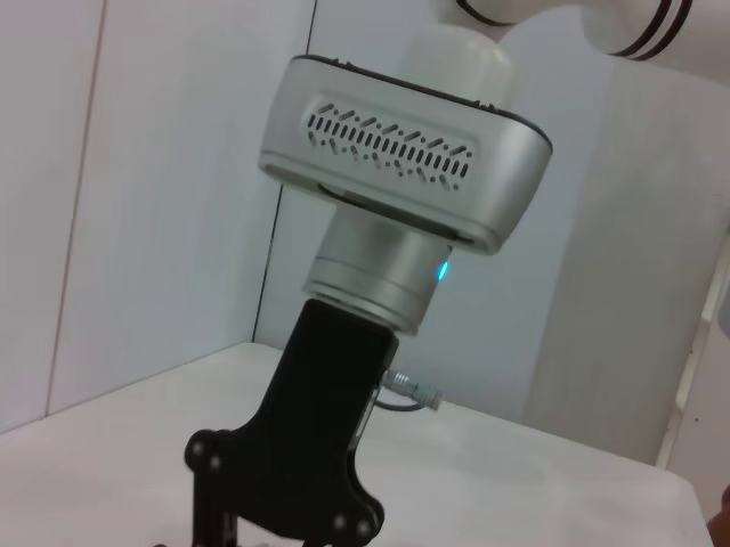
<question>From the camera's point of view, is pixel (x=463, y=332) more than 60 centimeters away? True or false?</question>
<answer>true</answer>
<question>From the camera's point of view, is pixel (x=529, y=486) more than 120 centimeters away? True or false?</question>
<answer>false</answer>
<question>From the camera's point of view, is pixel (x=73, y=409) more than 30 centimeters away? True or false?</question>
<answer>true</answer>
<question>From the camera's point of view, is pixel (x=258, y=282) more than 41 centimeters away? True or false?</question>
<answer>true</answer>
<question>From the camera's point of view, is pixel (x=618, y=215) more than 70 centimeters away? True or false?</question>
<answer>true</answer>
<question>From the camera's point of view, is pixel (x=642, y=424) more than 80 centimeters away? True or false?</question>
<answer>true</answer>
